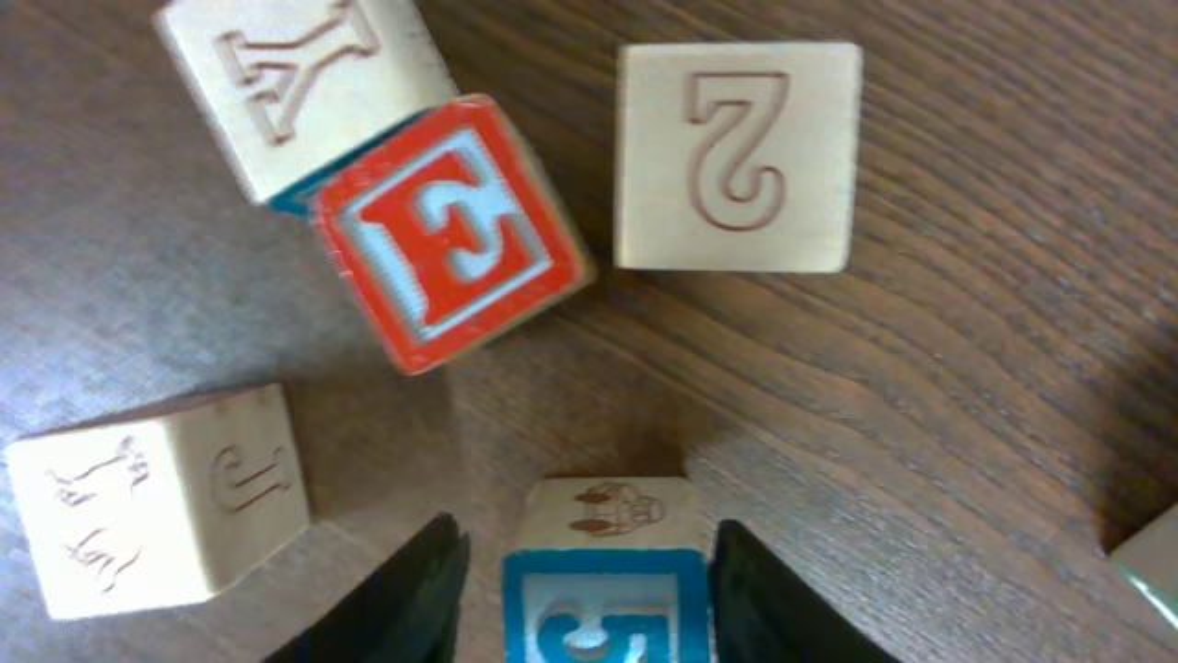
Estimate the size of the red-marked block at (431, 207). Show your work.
True size ≈ 3.1 cm
Endpoints: (390, 138), (504, 328)
Size in the image = √((504 − 390)² + (328 − 138)²) = 222 px
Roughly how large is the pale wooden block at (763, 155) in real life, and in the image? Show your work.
True size ≈ 3.1 cm
Endpoints: (619, 152), (854, 158)
Size in the image = √((854 − 619)² + (158 − 152)²) = 235 px
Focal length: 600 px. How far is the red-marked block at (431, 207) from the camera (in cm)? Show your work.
Depth = focal length × true size / size in the image = 600 × 3.1 / 222 = 8.4 cm
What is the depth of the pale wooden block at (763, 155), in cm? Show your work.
Depth = focal length × true size / size in the image = 600 × 3.1 / 235 = 7.9 cm
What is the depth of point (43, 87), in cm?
11.9
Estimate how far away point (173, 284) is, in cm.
12.0
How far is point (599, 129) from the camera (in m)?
0.109
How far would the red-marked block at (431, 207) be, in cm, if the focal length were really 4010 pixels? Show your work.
Depth = focal length × true size / size in the image = 4010 × 3.1 / 222 = 56.0 cm
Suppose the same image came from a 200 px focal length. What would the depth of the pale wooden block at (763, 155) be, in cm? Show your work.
Depth = focal length × true size / size in the image = 200 × 3.1 / 235 = 2.6 cm
